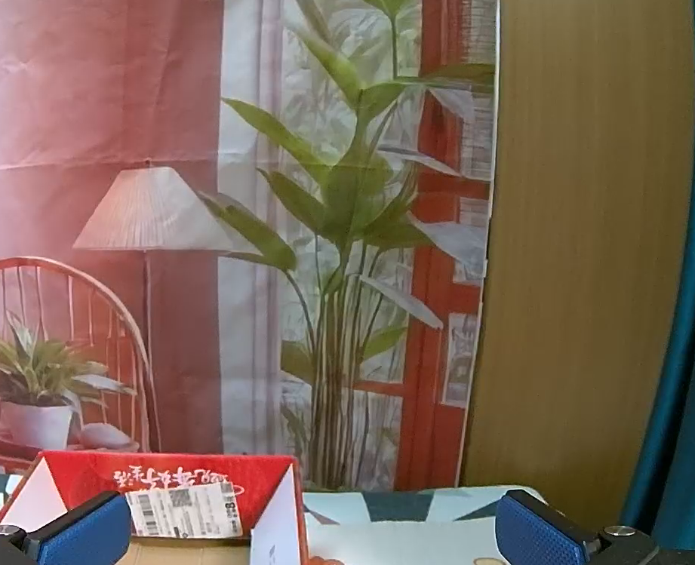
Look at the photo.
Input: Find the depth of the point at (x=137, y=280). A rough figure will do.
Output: 31 in from the camera.
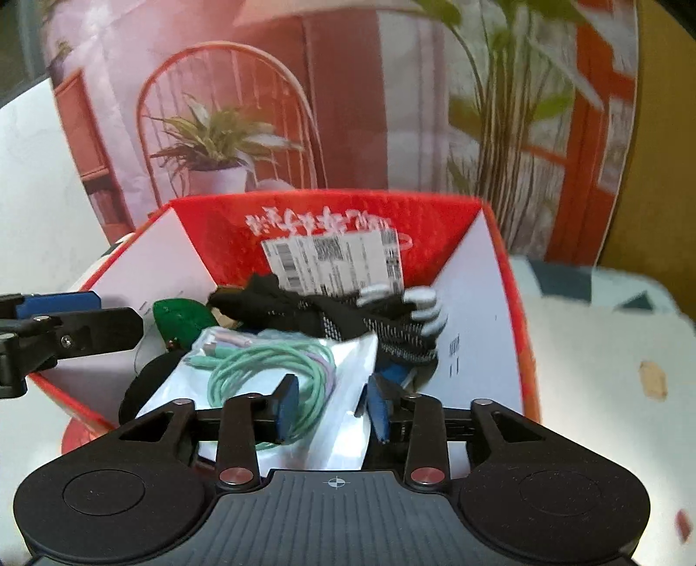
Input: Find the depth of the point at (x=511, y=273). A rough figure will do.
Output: 6 in from the camera.
